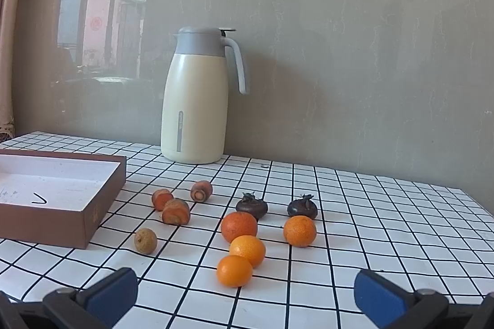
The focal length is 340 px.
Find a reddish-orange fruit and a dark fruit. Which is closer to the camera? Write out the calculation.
Reddish-orange fruit: pixel (236, 224), depth: about 38.0 cm
Dark fruit: pixel (304, 206), depth: about 46.1 cm
Depths: 38.0 < 46.1
Answer: reddish-orange fruit
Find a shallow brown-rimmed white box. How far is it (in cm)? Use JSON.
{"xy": [30, 196], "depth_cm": 42.7}
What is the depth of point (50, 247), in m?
0.33
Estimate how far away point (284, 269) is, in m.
0.35
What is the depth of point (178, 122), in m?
0.63
